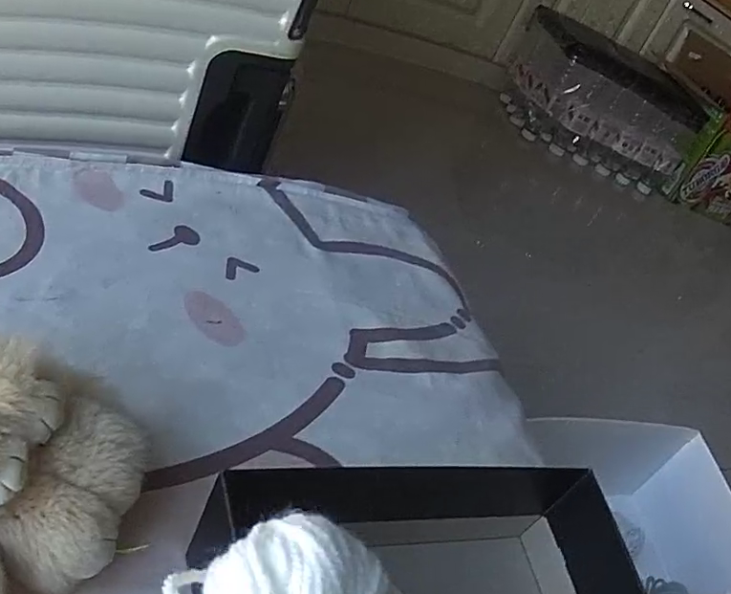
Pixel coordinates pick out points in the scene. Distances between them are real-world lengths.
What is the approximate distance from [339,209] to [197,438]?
10.23 inches

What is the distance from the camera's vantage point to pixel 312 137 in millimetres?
1060

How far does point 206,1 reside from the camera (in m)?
0.454

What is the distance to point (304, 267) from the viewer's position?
0.495m

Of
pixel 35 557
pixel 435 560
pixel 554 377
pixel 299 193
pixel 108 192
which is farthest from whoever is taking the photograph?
pixel 554 377

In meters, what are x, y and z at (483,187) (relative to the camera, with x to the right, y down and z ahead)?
(0.192, -0.183, 1.156)

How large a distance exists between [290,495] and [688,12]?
1.675 m

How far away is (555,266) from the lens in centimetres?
106.4

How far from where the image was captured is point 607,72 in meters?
1.299

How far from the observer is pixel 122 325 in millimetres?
391

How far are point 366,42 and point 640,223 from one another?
2.128 feet

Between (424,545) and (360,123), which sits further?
(360,123)

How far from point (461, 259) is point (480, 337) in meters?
0.438

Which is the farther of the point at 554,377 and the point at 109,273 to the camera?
the point at 554,377

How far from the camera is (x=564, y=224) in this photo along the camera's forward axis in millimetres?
1196

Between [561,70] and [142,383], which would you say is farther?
[561,70]

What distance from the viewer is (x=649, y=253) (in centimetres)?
128.3

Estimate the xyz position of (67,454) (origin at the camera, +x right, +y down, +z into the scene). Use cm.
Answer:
(-11.8, 5.9, 26.1)

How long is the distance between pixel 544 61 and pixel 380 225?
0.967m

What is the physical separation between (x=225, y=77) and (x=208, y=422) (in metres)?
0.268

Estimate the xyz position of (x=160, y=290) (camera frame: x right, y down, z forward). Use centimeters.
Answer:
(-12.4, -0.7, 42.5)

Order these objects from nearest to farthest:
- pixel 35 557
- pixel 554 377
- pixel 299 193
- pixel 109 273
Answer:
pixel 35 557 < pixel 109 273 < pixel 299 193 < pixel 554 377

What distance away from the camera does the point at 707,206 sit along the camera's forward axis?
1611mm
